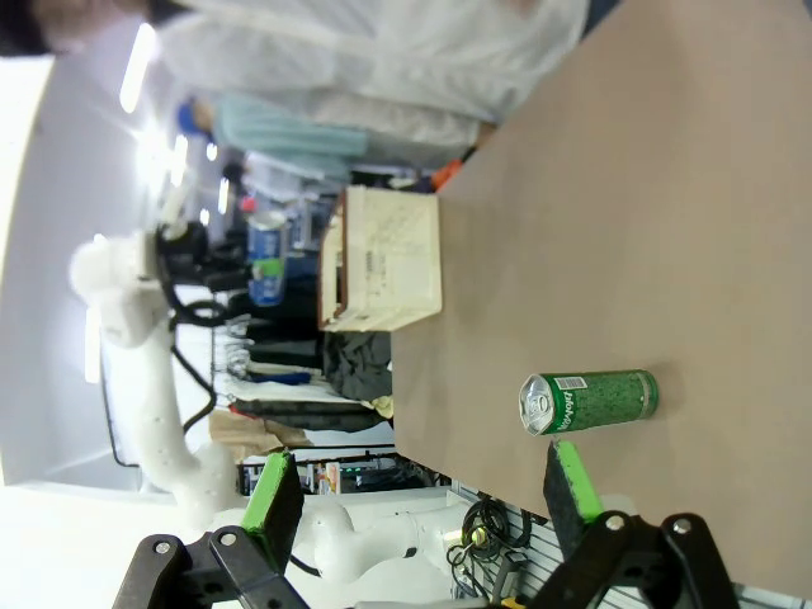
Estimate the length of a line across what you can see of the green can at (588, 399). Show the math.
Actual span ≈ 4.6 cm
Opposite edges: (587, 373), (590, 427)
Apparent span = sqrt((590 - 587)^2 + (427 - 373)^2) = 54 px
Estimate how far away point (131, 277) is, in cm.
60.5
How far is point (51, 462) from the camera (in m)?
1.767
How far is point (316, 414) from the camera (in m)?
1.841
